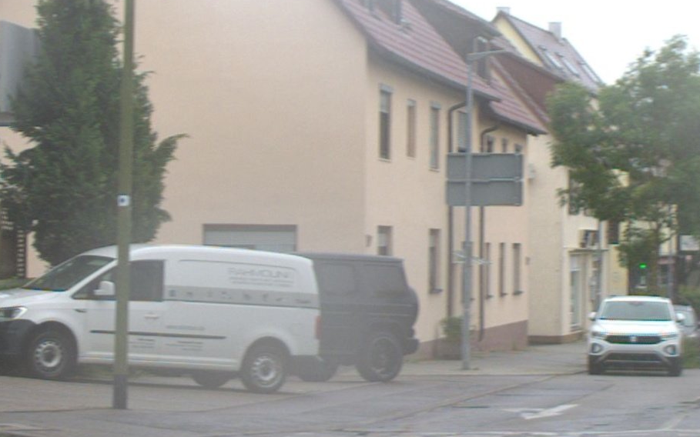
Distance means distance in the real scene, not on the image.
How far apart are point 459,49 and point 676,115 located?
564 cm

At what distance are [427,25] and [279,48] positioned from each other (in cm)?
837

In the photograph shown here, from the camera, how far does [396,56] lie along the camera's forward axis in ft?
172

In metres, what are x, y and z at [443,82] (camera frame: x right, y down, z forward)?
(2.06, -2.97, 58.54)

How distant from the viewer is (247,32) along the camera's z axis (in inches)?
2067

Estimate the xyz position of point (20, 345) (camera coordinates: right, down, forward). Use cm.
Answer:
(-404, 155, 3224)

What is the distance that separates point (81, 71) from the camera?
35.7m

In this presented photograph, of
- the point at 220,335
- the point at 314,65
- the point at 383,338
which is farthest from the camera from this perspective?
the point at 314,65

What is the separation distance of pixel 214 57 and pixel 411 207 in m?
5.28

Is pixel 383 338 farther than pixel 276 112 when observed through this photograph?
No

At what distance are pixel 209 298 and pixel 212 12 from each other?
20112 mm

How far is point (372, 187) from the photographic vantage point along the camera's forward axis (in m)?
52.0

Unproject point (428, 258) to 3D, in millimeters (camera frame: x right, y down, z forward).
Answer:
(1674, 840, 56580)

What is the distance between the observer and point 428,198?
56500 millimetres

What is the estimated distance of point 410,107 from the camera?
180 ft

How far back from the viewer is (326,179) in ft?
171

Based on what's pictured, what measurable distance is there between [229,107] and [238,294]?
19.4 m

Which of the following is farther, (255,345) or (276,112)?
(276,112)

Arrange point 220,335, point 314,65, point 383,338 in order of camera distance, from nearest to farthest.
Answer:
point 220,335 < point 383,338 < point 314,65

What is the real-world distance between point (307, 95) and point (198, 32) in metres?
2.58

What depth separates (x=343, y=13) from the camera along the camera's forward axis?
2051 inches

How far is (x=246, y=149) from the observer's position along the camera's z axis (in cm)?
5244

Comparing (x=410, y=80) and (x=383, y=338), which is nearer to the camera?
(x=383, y=338)
